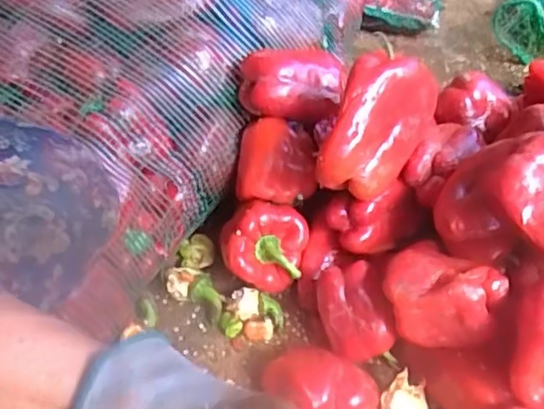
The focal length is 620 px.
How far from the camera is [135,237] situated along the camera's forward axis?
0.549m

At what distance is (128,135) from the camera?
0.526 metres

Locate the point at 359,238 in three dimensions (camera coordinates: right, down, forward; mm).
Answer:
(77, 32, 551)

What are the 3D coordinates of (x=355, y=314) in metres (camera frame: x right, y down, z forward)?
(0.071, 0.094, 0.526)

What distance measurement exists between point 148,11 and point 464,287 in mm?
340

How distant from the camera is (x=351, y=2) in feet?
2.113

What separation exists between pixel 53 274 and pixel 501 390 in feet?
1.096

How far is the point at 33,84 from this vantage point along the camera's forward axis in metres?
0.513

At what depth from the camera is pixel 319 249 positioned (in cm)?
58.1

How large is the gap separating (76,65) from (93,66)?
13 mm

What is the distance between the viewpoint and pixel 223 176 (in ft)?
1.998

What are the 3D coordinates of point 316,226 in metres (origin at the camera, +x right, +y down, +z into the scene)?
(0.042, 0.022, 0.583)

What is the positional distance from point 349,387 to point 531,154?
8.94 inches

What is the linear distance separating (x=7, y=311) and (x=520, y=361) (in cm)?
33.1

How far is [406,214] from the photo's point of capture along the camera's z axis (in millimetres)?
561

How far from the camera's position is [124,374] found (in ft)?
0.854

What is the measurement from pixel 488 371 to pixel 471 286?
0.069 meters

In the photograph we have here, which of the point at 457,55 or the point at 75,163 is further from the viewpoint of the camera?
the point at 457,55

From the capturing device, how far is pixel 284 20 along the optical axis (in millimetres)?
591
